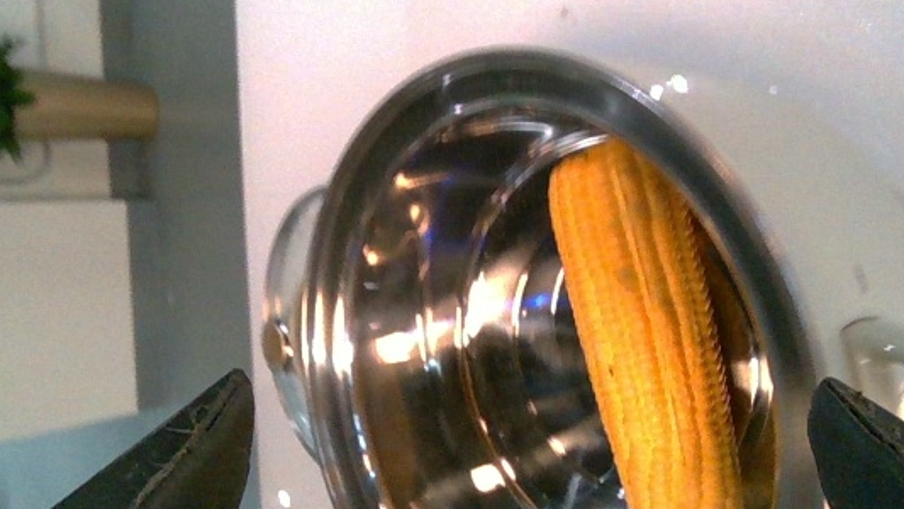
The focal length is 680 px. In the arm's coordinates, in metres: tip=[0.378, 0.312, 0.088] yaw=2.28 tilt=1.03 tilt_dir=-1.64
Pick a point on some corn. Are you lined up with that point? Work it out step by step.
Corn: pixel (623, 226)
Spot straight below the gripper: (816, 375)
Gap right in the picture ≈ -0.079 m
Gap up in the picture ≈ 0.048 m
Picture right, in the arm's axes = (cos(yaw), sin(yaw)) = (cos(2.28), sin(2.28)) = (-0.651, 0.759)
Picture up, in the arm's axes = (-sin(yaw), cos(yaw)) = (-0.759, -0.651)
Move = gap right × picture right + gap up × picture up = -0.079 × (-0.651, 0.759) + 0.048 × (-0.759, -0.651) = (0.015, -0.091) m
New position = tip + move = (0.378, 0.312) + (0.015, -0.091) = (0.393, 0.221) m
Distance to move = √(0.015² + (-0.091)²) = 0.092 m
Lined up (within 0.02 m)? 0.092 ≥ 0.02, so no
